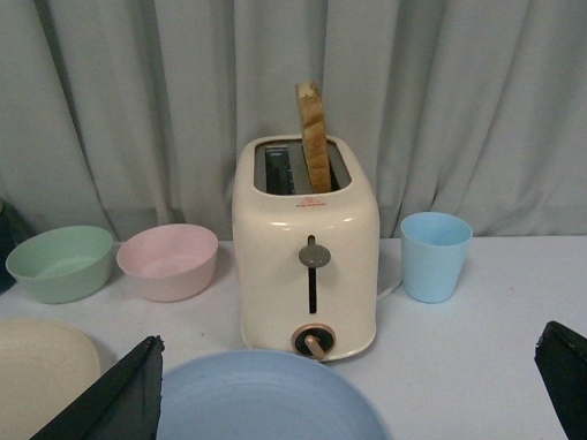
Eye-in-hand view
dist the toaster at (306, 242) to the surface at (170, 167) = 27.5 cm
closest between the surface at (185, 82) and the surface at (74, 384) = the surface at (74, 384)
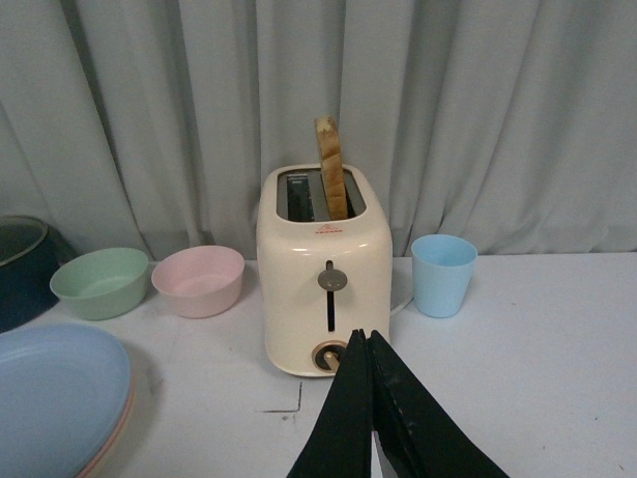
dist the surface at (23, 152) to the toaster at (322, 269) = 43.5 cm
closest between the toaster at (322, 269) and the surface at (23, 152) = the toaster at (322, 269)
